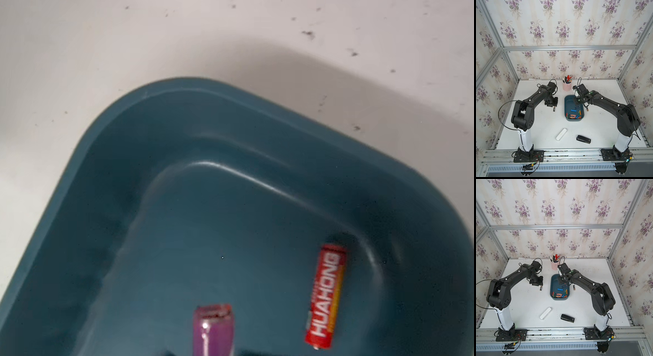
Next, the distance between the storage box seen at (418,215) and the red battery seen at (325,296).
I get 0.058 m.
Depth of the red battery seen at (325,296) from the viewer?
0.185 m.
Please tell me the depth of the storage box seen at (418,215) as seen from the camera.
Around 0.154 m.
Less than 0.4 m from the camera: is that where point (80,126) is? (Y/N)
Y
